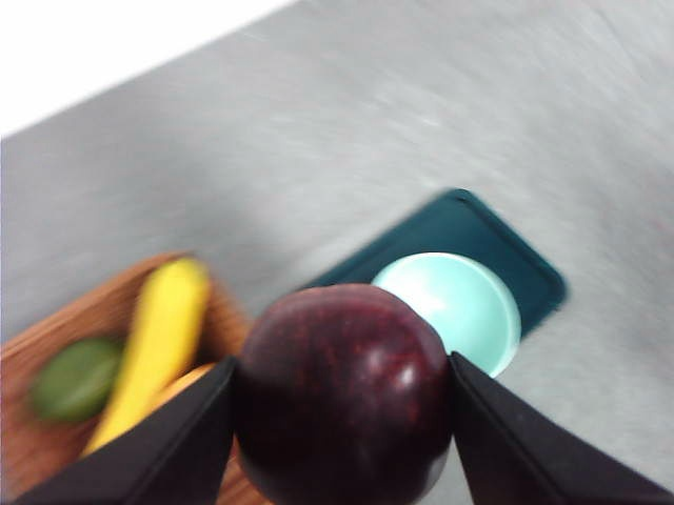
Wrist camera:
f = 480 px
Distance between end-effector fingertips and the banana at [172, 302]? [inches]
10.7 inches.

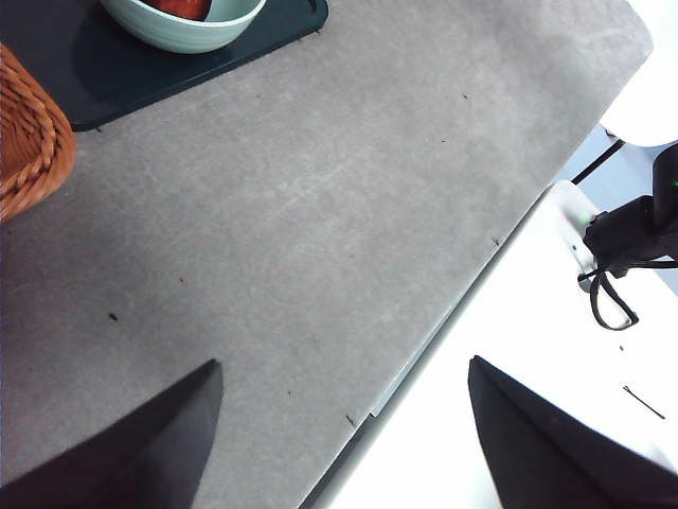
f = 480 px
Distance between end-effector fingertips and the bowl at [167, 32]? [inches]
10.8 inches.

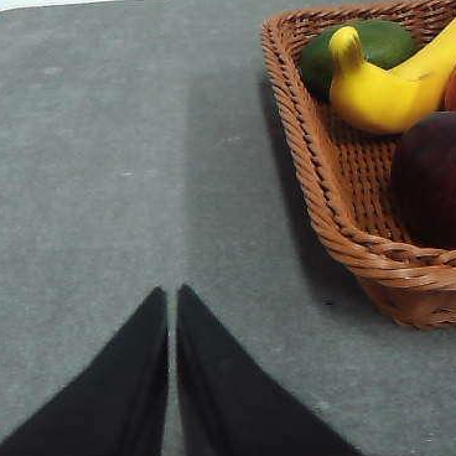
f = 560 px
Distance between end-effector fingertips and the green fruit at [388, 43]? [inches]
12.6 inches.

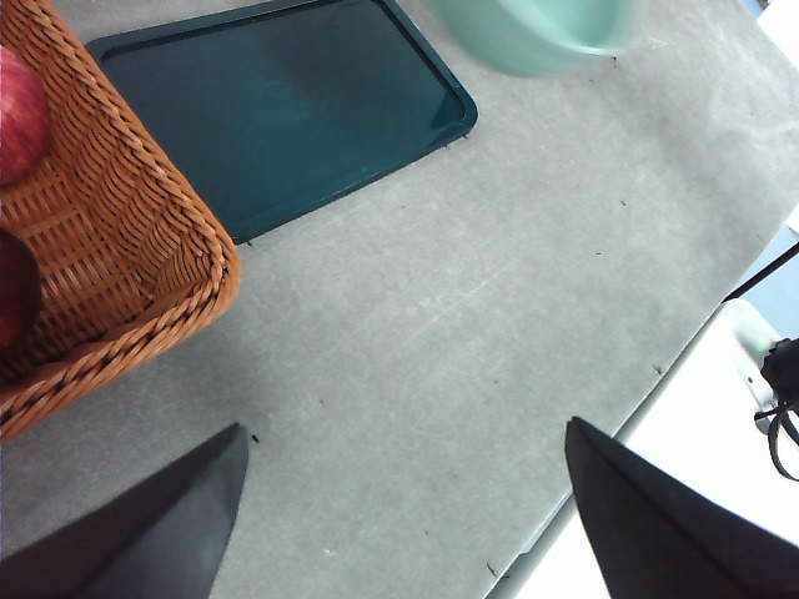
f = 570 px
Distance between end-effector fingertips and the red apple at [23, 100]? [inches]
10.1 inches.

